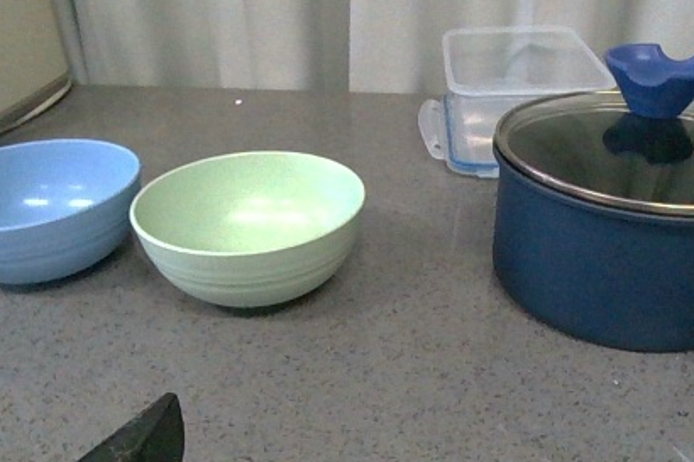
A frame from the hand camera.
> What's the range from the camera to the green bowl near (246,229)?
roughly 43.8 centimetres
> How wide does the green bowl near (246,229) measure?
roughly 11.3 centimetres
> dist the green bowl near (246,229) to the blue bowl near (58,220)?
roughly 11.4 centimetres
> I want to know how far the blue bowl near (58,220) is from the camera.
roughly 36.5 centimetres
